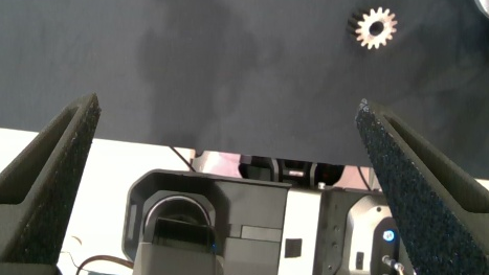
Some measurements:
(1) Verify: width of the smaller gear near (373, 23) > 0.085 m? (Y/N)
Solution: N
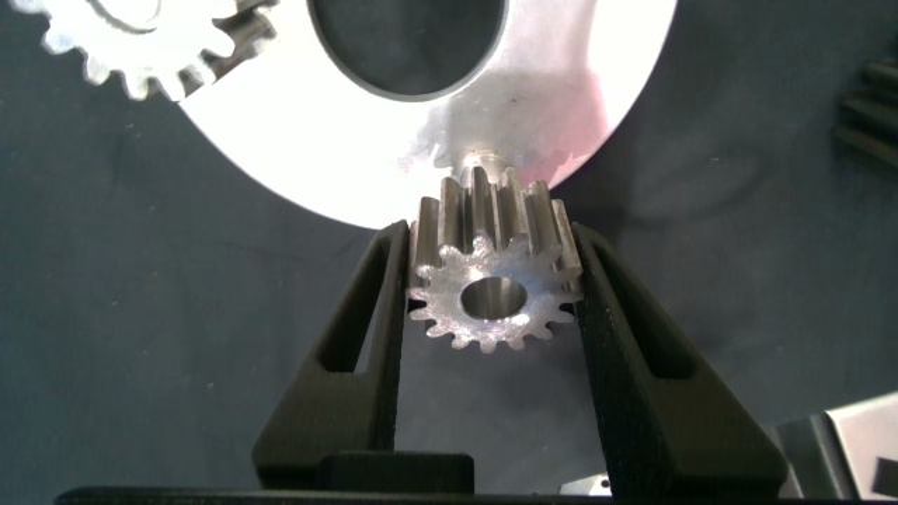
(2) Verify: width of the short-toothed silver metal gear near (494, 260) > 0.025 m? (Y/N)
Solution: Y
